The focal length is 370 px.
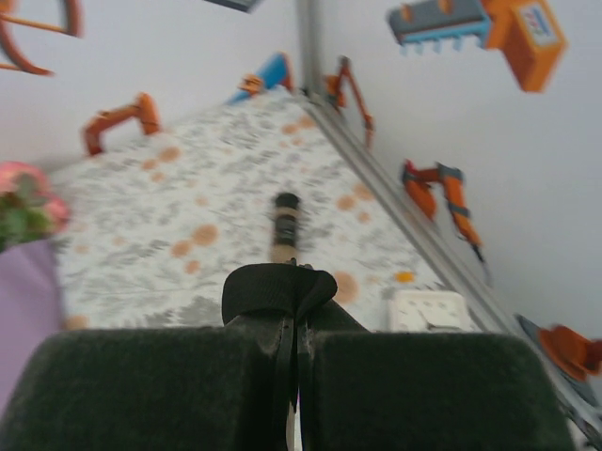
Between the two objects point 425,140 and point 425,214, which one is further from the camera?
point 425,214

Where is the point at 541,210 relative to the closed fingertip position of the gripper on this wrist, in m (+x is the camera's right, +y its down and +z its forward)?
(0.249, -0.033, 0.231)

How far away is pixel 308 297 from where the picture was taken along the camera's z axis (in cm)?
10.4

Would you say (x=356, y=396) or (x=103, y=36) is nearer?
(x=356, y=396)

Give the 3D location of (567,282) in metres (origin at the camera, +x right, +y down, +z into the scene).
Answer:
(0.280, 0.062, 0.387)

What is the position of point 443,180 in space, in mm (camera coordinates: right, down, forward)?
(197, -60, 516)

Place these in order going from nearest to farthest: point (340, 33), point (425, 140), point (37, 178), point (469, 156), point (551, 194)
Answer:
point (551, 194) → point (469, 156) → point (425, 140) → point (37, 178) → point (340, 33)

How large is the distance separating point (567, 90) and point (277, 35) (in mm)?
520

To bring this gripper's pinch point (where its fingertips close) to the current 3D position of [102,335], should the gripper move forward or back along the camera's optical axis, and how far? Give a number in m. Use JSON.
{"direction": "back", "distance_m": 0.115}

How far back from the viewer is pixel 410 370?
3.2cm

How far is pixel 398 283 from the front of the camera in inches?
19.40

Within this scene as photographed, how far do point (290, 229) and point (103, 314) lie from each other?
0.915 ft

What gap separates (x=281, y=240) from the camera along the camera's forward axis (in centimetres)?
50.3

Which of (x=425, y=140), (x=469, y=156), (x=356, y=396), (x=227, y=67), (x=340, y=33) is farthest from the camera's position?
(x=227, y=67)

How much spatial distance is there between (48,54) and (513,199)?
0.672m

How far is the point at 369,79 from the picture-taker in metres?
0.592

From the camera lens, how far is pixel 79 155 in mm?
683

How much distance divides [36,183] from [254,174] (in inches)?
13.15

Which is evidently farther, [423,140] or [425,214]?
[425,214]

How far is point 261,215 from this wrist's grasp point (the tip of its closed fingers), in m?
0.431

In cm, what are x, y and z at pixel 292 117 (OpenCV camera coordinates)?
(-2.1, -20.1, 70.1)

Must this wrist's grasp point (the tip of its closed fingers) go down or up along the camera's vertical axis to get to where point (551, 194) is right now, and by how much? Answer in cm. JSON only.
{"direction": "up", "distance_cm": 4.8}

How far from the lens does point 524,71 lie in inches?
13.22

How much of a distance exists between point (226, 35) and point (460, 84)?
16.68 inches

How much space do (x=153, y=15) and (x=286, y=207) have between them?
369 millimetres

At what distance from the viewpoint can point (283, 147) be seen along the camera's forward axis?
25.83 inches

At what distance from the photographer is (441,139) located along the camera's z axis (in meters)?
0.484
